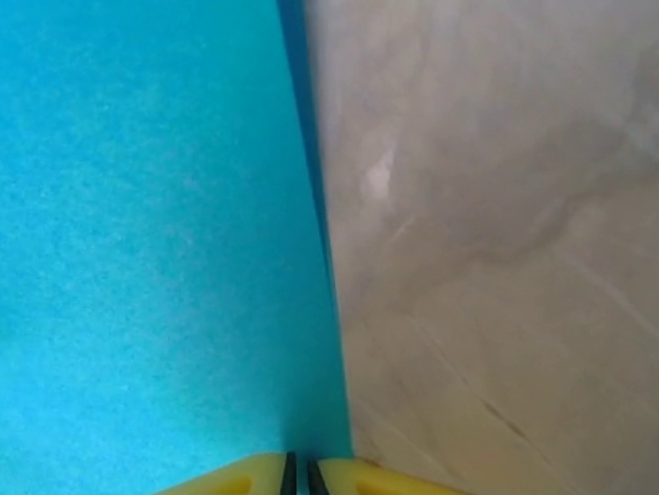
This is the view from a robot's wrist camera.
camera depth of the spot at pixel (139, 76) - 7 centimetres
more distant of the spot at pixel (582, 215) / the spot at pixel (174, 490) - the spot at pixel (174, 490)
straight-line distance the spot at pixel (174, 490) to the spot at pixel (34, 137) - 5 centimetres
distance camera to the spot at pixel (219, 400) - 9 centimetres
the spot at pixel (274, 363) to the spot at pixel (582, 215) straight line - 4 centimetres
